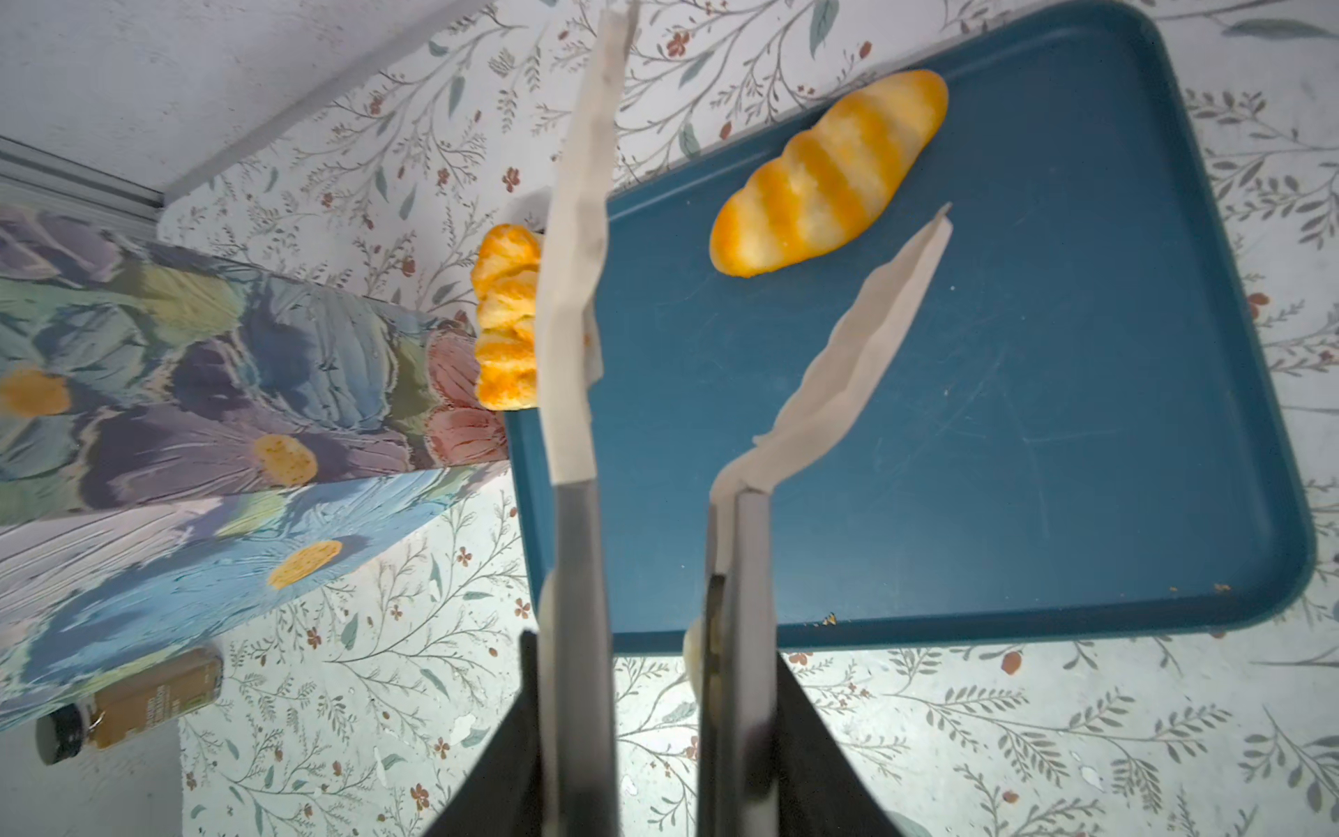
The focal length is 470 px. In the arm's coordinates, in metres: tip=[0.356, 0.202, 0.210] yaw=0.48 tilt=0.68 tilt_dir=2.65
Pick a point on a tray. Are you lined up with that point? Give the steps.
Tray: at (1015, 435)
Where the gripper would land if lowered straight down: (660, 674)
Offset right in the picture ≈ 0.104 m
Offset up in the picture ≈ 0.048 m
Picture right, in the arm's axes = (cos(yaw), sin(yaw)) = (cos(0.48), sin(0.48)) = (0.887, 0.462)
Picture up, in the arm's axes = (-sin(yaw), cos(yaw)) = (-0.462, 0.887)
Move = offset right * picture right + offset up * picture up = 0.104 * (0.887, 0.462) + 0.048 * (-0.462, 0.887) = (0.070, 0.091) m
Target = tip + move = (0.356, 0.202) + (0.070, 0.091) = (0.426, 0.293) m
Distance to move = sqrt(0.070^2 + 0.091^2) = 0.115 m
Lined up (within 0.02 m)? 0.115 >= 0.02, so no
